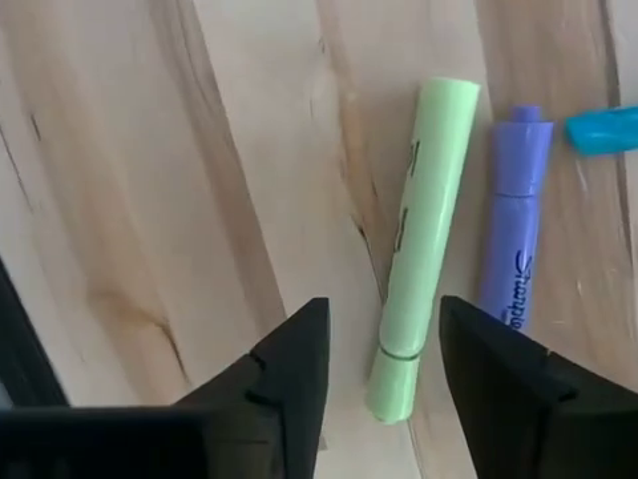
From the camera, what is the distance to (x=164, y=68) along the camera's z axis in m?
0.142

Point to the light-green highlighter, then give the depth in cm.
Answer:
(418, 246), 14.5 cm

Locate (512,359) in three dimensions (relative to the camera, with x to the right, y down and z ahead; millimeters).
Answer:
(32, 20, 69)

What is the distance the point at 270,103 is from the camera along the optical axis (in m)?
0.144

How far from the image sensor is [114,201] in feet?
0.505

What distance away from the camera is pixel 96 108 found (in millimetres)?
146

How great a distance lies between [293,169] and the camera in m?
0.150

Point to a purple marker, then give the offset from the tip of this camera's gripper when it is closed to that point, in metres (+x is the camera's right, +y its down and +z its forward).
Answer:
[512, 218], offset (0.046, -0.026, 0.030)

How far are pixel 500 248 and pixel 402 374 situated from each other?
5.9 cm

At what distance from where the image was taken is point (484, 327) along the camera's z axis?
8.3 centimetres

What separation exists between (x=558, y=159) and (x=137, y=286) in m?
0.159

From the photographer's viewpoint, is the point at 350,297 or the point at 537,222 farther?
the point at 350,297

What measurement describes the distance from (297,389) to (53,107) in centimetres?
13.3

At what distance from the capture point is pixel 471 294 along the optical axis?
6.28 inches

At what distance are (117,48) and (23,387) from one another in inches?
5.21

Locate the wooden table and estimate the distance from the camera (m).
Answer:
(114, 200), 0.154 m

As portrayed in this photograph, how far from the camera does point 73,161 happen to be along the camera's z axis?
150mm

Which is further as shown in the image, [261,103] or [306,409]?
[261,103]

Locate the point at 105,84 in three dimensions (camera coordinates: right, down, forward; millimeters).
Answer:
(-69, -50, 144)

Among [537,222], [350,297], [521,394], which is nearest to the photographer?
[521,394]
